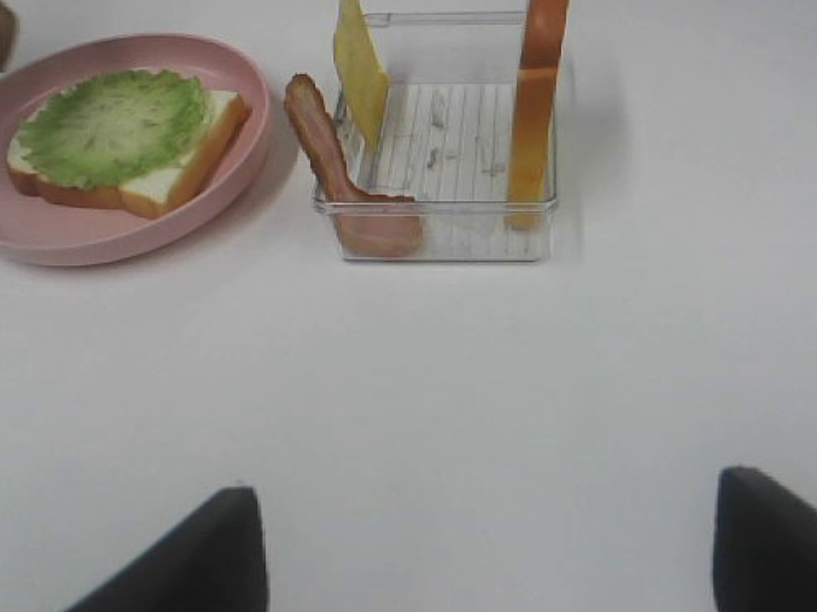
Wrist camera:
From the end effector fingertips to the bread at 159,192 it is forty-two centimetres.
